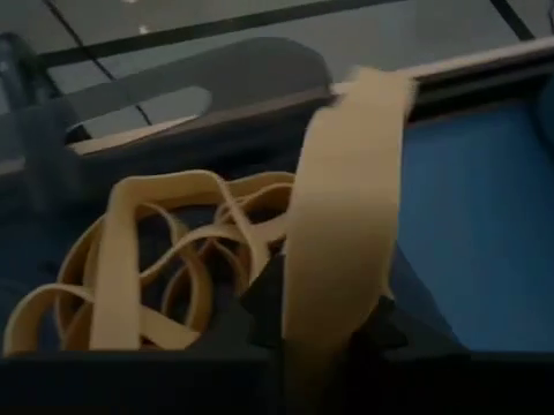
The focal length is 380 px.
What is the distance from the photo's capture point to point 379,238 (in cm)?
6.2

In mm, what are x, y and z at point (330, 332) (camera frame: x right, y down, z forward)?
(10, 23, 69)

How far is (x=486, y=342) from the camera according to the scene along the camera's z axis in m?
0.183

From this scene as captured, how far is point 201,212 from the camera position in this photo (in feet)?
0.583

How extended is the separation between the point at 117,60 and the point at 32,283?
4.499ft

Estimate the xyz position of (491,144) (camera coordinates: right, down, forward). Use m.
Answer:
(0.132, -0.039, 0.231)

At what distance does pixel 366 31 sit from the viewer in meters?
1.488

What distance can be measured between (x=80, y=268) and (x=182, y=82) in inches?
3.52

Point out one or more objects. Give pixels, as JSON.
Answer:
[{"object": "wide tan band", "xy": [343, 219]}]

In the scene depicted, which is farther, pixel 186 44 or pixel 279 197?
pixel 186 44

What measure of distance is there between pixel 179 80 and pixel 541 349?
211mm

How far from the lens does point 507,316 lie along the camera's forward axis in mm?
189

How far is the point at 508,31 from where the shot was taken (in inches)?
61.25

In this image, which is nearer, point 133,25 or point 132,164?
point 132,164

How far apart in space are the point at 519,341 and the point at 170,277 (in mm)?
172

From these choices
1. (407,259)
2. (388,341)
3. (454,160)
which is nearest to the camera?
(388,341)

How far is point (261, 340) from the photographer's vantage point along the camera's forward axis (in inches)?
2.37

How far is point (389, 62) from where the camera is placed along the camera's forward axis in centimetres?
142.9
